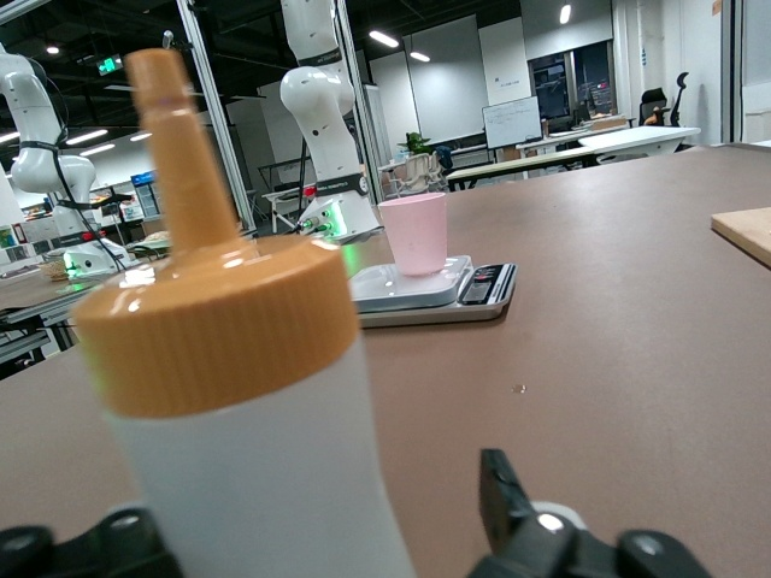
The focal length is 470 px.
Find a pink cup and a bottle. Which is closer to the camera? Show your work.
Pink cup: at (413, 219), depth: about 49.8 cm
Bottle: at (242, 420), depth: about 7.5 cm
Depths: 7.5 < 49.8
Closer: bottle
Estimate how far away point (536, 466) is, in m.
0.251
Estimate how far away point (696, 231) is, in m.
0.601
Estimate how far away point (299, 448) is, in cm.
8.1
